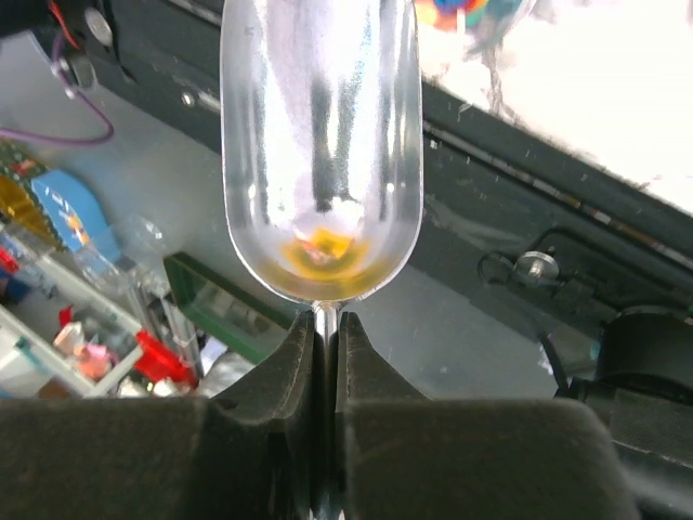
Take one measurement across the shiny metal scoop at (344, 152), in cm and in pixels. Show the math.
Real span: about 5.9 cm
Edge pixels: (223, 152), (421, 152)
Span in the image = 421 - 223 = 198 px
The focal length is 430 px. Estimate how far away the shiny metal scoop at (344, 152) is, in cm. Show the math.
Depth = focal length * real span / span in the image = 430 * 5.9 / 198 = 12.8 cm
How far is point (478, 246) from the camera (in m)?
0.328
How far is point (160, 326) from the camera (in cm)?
90.9
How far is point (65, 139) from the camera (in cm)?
59.2
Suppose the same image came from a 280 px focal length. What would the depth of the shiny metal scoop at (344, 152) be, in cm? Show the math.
Depth = focal length * real span / span in the image = 280 * 5.9 / 198 = 8.3 cm
